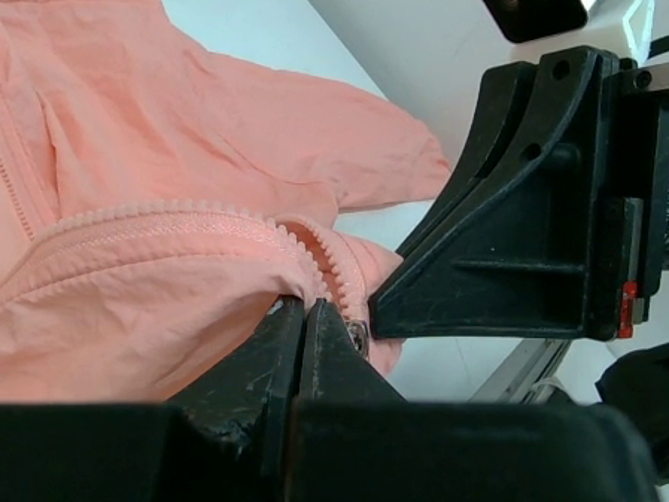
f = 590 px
1. Can you tell if point 590,382 is closer to the camera than point 2,355?
Nope
2. What depth does the camera see point 476,245 at? Round it. Spell it out.
Nineteen centimetres
3. What's the range from the camera to point 440,85? Round it. Spell it out.
Eighty centimetres
